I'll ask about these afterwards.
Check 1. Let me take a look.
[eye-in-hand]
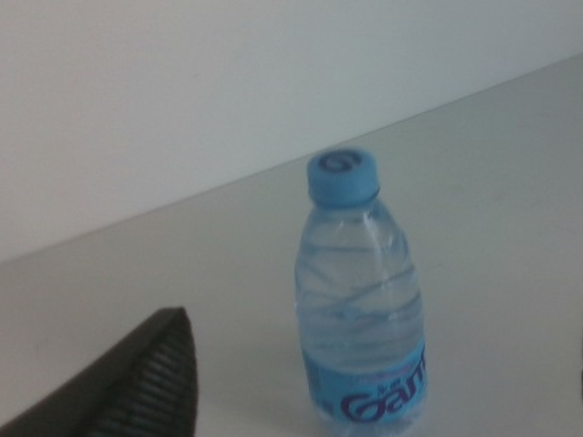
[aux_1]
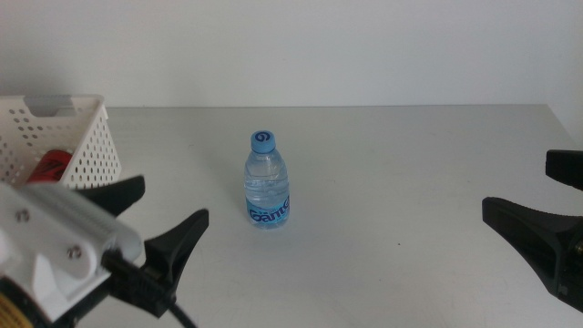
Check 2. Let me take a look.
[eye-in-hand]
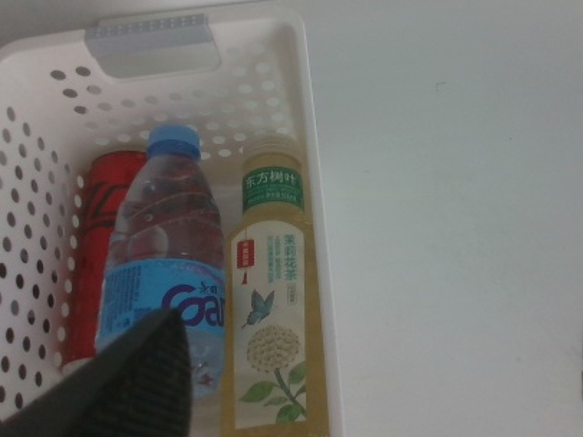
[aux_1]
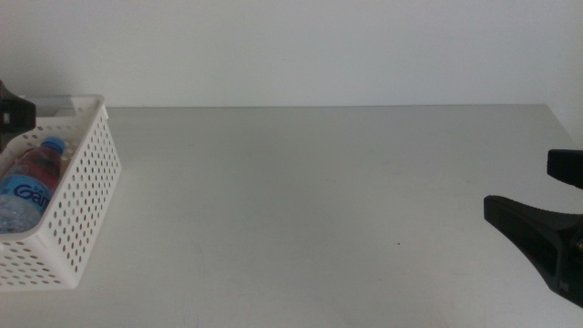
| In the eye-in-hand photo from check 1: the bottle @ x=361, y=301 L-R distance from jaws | 0.9 cm left |
